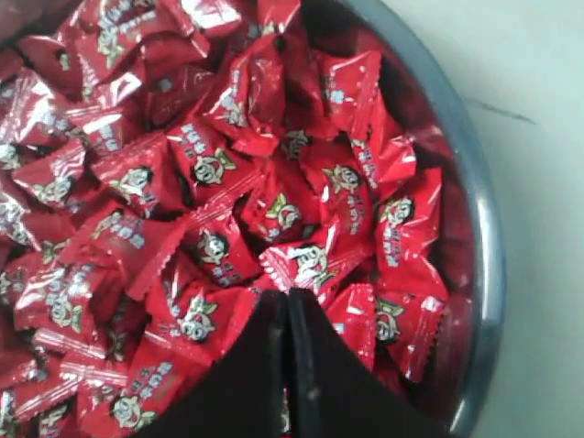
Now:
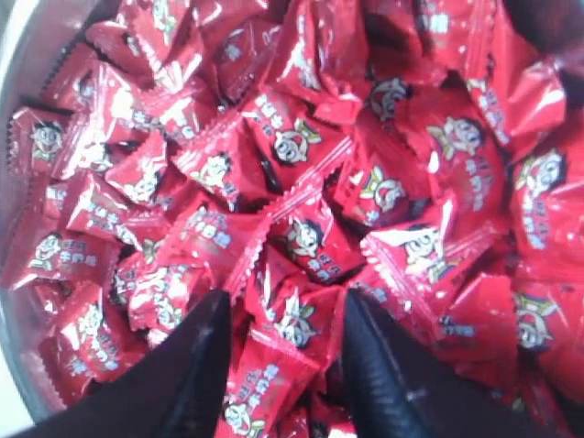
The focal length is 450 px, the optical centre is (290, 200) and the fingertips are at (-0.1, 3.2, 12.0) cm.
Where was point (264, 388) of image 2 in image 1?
[157, 381]
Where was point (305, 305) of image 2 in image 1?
[209, 302]
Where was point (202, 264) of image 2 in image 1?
[113, 262]
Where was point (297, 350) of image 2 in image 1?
[193, 347]
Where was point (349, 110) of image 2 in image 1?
[267, 146]
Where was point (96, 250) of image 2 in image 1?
out of view
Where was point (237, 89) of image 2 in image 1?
[163, 116]
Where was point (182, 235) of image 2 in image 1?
[95, 235]
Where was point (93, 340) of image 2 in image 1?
out of view
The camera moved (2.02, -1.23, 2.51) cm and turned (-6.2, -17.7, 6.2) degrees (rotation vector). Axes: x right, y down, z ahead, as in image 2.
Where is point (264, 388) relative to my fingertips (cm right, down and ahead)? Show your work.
Match in image 1: (157, 381)
Lens distortion: small
Without the rotation = (157, 381) rotated by (6.2, 17.7, -6.2) degrees = (318, 326)
Disparity in y = 326 - 388 = -62 px
Pixels from centre = 326 - 200 = 126 px
Depth = (focal length * move down - pixels from centre * move ahead) / disparity = (450 * (-1.23) - 126 * 2.51) / (-62) = (-553.5 - 316.26) / (-62) = -869.76 / (-62) = 14.0 cm
Right of the camera = (x - centre x) * depth / focal length = (264 - 290) * 14.0 / 450 = -0.8 cm
Down from the camera = (y - centre y) * depth / focal length = (388 - 200) * 14.0 / 450 = 5.8 cm
Offset = (right, down, depth) - fingertips = (-0.8, 5.8, 14.0) - (-0.1, 3.2, 12.0) = (-0.7, 2.6, 2.0) cm
Between the fingers? no
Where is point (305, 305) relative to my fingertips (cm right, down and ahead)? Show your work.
Match in image 1: (209, 302)
Lens distortion: small
Without the rotation = (209, 302) rotated by (6.2, 17.7, -6.2) degrees = (358, 252)
Disparity in x = 358 - 305 = 53 px
Pixels from centre = 358 - 290 = 68 px
Depth = (focal length * move right - pixels from centre * move ahead) / disparity = (450 * 2.02 - 68 * 2.51) / 53 = (909 - 170.68) / 53 = 738.32 / 53 = 13.9 cm
Right of the camera = (x - centre x) * depth / focal length = (305 - 290) * 13.9 / 450 = 0.5 cm
Down from the camera = (y - centre y) * depth / focal length = (305 - 200) * 13.9 / 450 = 3.2 cm
Offset = (right, down, depth) - fingertips = (0.5, 3.2, 13.9) - (-0.1, 3.2, 12.0) = (0.6, 0.0, 1.9) cm
Between the fingers? no
